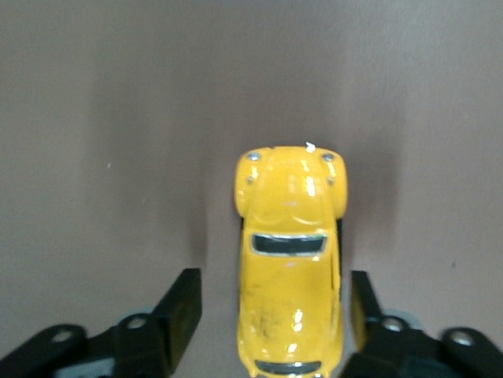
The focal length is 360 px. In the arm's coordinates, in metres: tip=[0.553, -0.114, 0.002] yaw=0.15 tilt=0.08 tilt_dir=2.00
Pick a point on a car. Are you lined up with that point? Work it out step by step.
Car: pixel (289, 256)
Where the gripper would land: (278, 286)
Gap right in the image ≈ 0.006 m
Gap up in the image ≈ 0.022 m
Image right, in the arm's axes = (cos(yaw), sin(yaw)) = (cos(0.15), sin(0.15)) = (0.989, 0.149)
Image up, in the arm's axes = (-sin(yaw), cos(yaw)) = (-0.149, 0.989)
Move = gap right × image right + gap up × image up = 0.006 × (0.989, 0.149) + 0.022 × (-0.149, 0.989) = (0.003, 0.023) m
New position = tip + move = (0.553, -0.114) + (0.003, 0.023) = (0.556, -0.091) m
Length of the move = √(0.003² + 0.023²) = 0.023 m
Lined up (within 0.02 m)? 0.023 ≥ 0.02, so no
